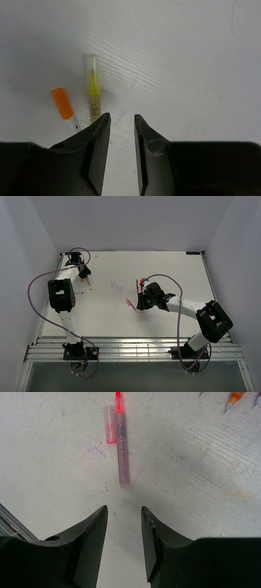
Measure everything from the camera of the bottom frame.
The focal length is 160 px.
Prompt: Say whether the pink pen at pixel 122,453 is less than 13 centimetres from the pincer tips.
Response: Yep

